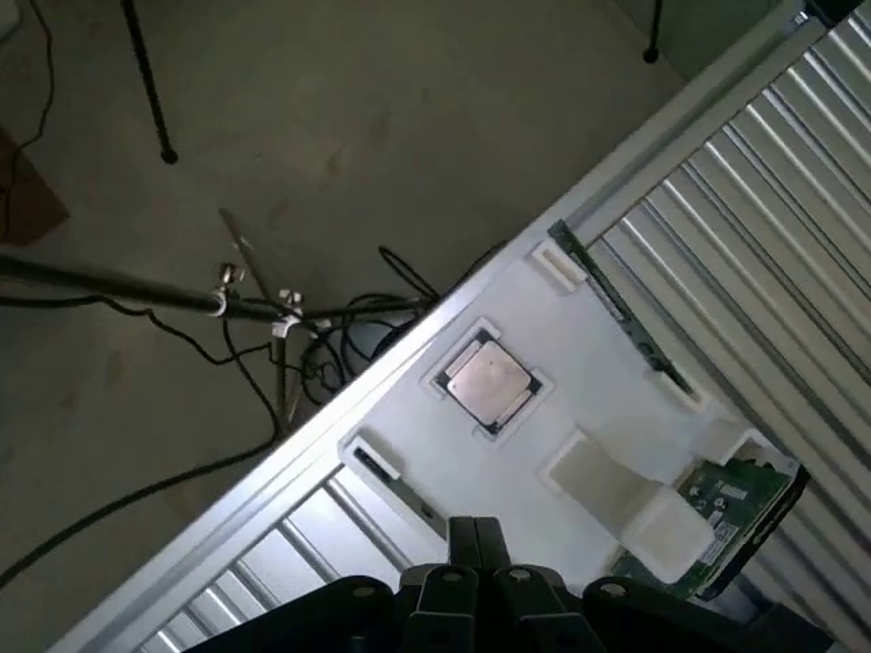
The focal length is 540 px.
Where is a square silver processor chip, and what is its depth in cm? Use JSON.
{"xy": [487, 381], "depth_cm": 32.9}
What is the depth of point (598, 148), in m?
1.24
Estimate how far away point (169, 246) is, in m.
1.20
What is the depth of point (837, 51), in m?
0.37
